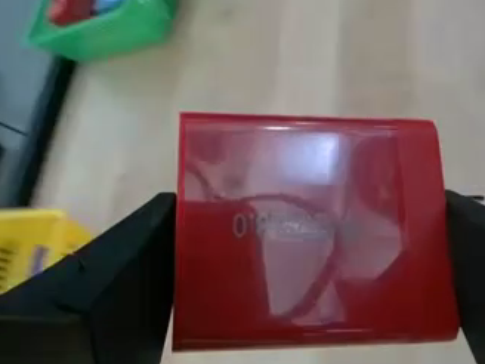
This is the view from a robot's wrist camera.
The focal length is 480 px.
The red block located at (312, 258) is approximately 53mm in width.
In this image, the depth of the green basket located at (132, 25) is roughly 398mm.
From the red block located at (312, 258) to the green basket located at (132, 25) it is 345mm.
